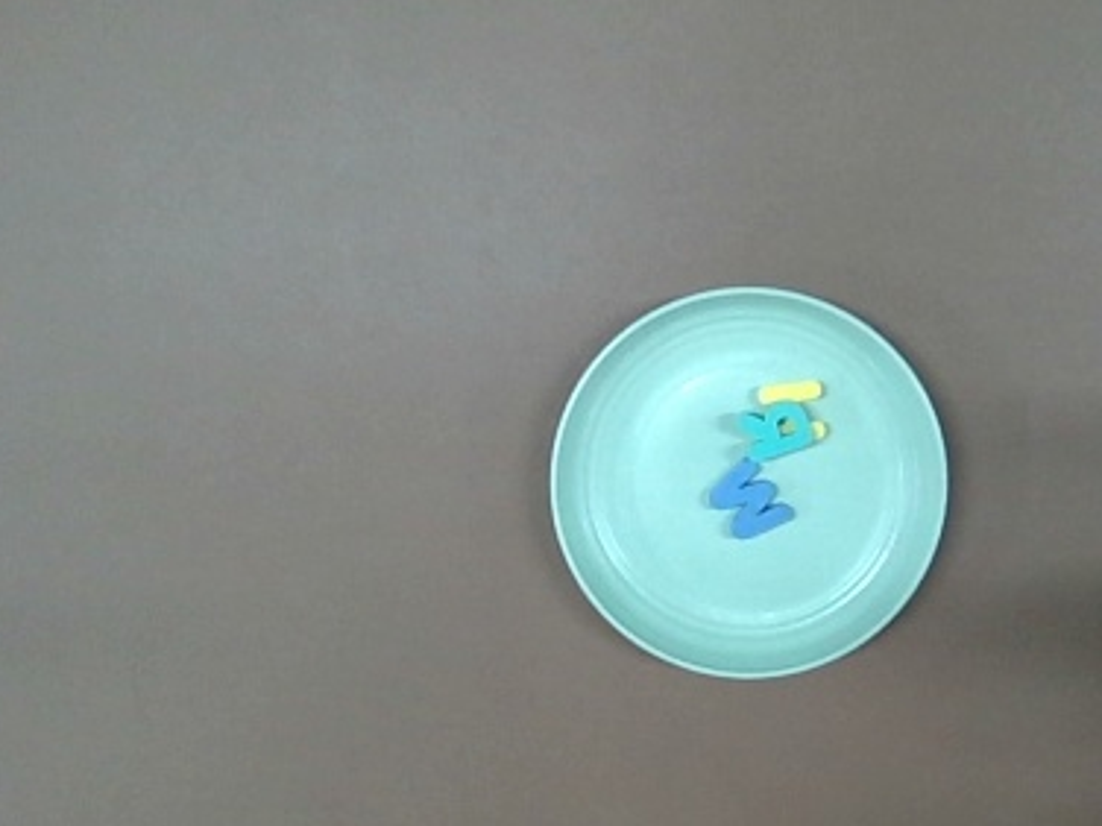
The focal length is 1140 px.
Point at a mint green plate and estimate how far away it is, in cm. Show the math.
Pixel: (625, 569)
Opposite edges: (549, 483), (948, 483)
Size in pixels = 948 - 549 = 399 px
Real size ≈ 20.1 cm
Distance = focal length · real size / size in pixels = 1140 · 20.1 / 399 = 57.4 cm
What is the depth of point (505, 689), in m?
0.63
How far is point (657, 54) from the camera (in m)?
0.56
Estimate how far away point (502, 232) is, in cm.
58.1
